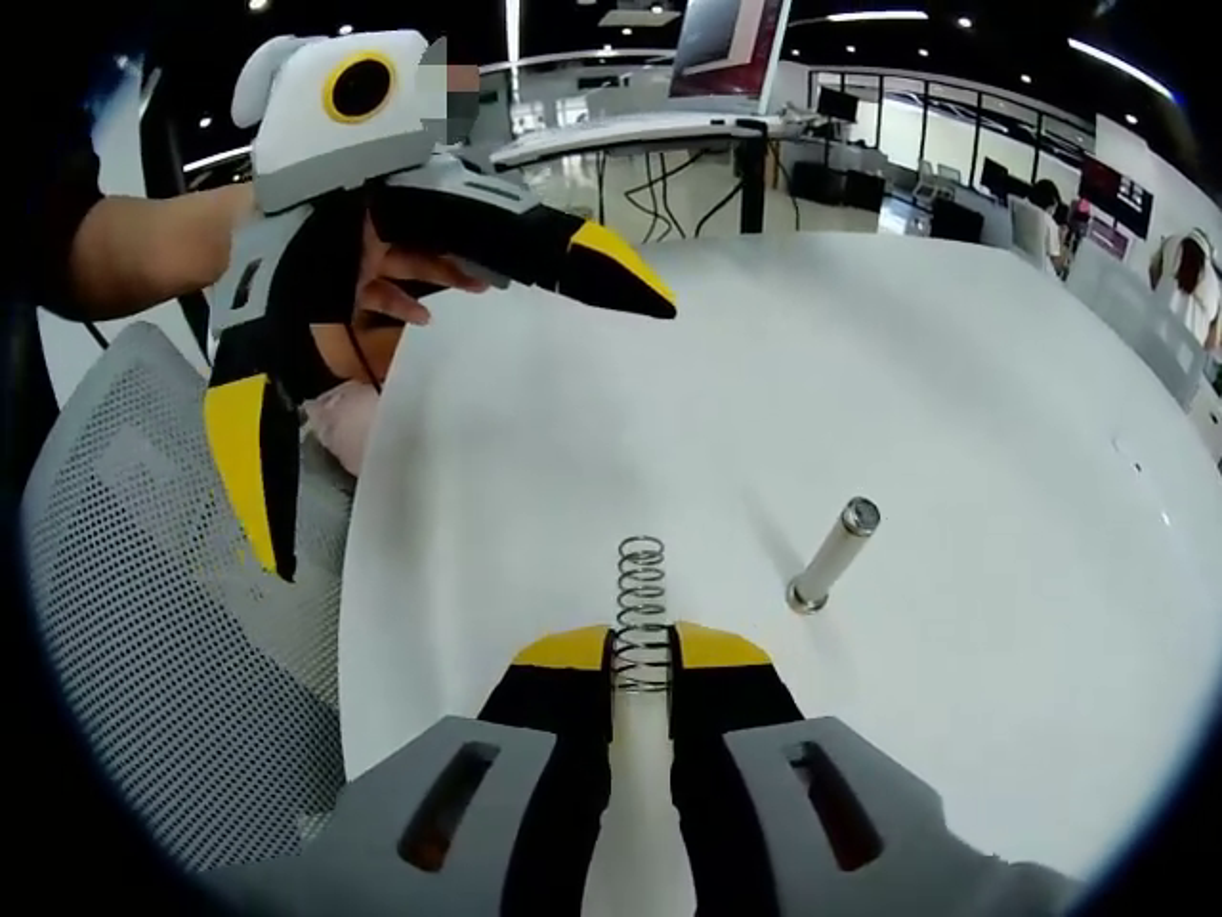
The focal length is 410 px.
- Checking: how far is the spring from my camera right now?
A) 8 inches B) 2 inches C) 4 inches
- C) 4 inches
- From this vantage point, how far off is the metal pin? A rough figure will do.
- 5 inches
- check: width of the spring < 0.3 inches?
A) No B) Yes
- A) No
